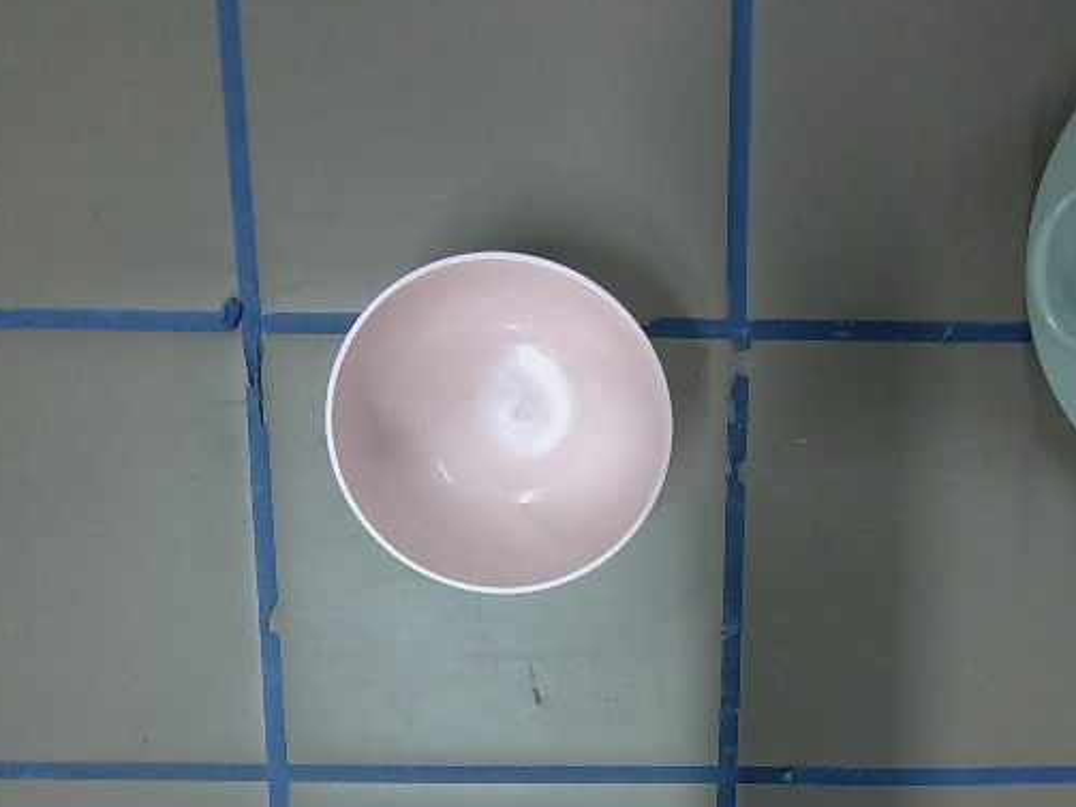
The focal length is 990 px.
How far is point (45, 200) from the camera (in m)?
0.47
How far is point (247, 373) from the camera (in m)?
0.48
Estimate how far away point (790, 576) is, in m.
0.51
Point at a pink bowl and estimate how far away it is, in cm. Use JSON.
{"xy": [501, 427], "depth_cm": 48.4}
